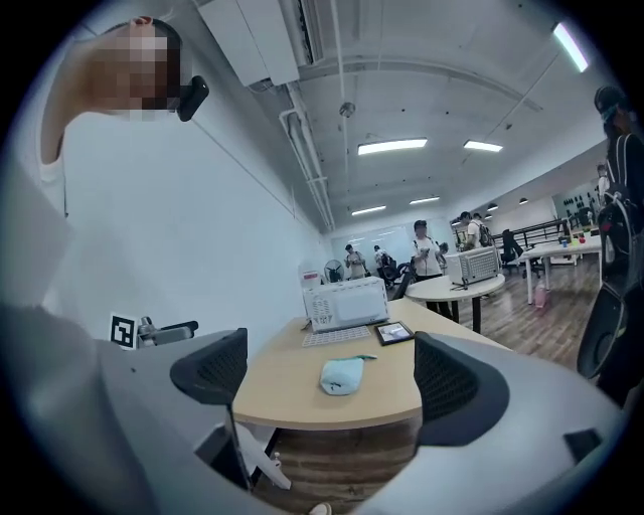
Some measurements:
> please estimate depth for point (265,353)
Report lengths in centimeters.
approximately 67.8 cm
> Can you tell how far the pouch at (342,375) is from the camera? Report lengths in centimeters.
approximately 39.0 cm
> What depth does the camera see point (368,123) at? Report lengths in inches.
approximately 90.0 in
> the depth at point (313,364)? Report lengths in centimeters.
approximately 54.4 cm
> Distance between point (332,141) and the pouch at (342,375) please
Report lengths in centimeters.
approximately 363.7 cm
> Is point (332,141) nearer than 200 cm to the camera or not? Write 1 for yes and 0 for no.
0
